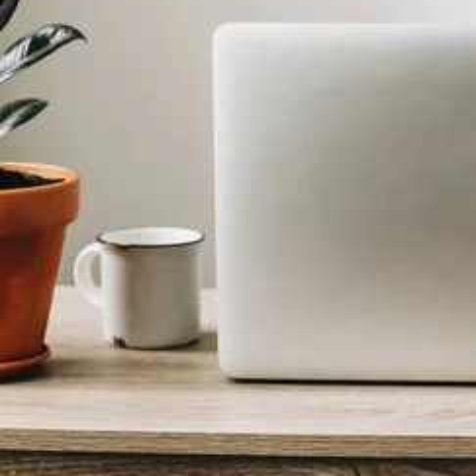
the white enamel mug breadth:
0.09m.
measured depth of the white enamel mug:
1.23m.
